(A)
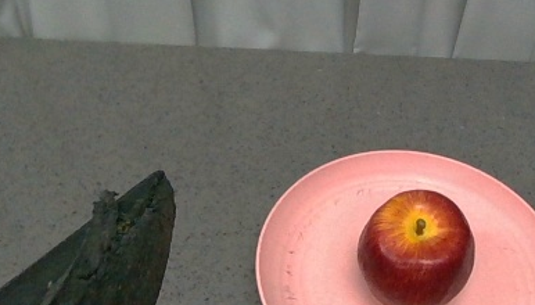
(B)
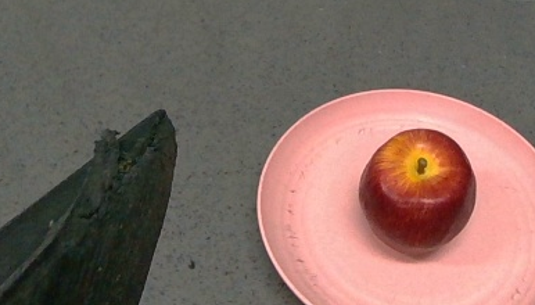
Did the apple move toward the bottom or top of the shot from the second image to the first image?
Bottom
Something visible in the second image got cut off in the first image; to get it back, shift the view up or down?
Down
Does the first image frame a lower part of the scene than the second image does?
No
